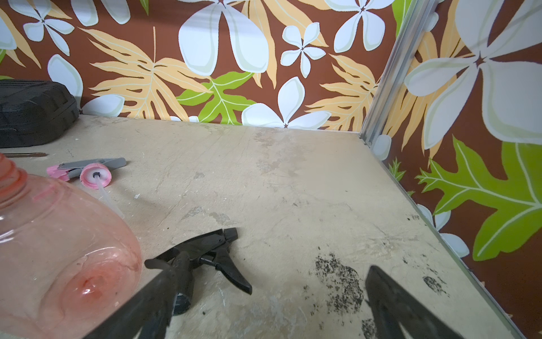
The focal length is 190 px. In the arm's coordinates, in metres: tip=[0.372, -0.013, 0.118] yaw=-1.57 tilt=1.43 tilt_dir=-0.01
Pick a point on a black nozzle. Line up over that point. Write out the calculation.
Black nozzle: at (205, 249)
Where the gripper would land: below the picture
Gap right in the picture ≈ -0.061 m
Gap up in the picture ≈ 0.069 m
Picture right, in the arm's axes = (cos(yaw), sin(yaw)) = (cos(-1.57), sin(-1.57)) = (0.001, -1.000)
Picture up, in the arm's axes = (-sin(yaw), cos(yaw)) = (1.000, 0.001)
Move = gap right × picture right + gap up × picture up = -0.061 × (0.001, -1.000) + 0.069 × (1.000, 0.001) = (0.069, 0.061) m
Goal = tip + move = (0.372, -0.013) + (0.069, 0.061) = (0.441, 0.048) m
Length of the move = √(0.069² + 0.061²) = 0.092 m
Already lined up (within 0.02 m)? 0.092 ≥ 0.02, so no
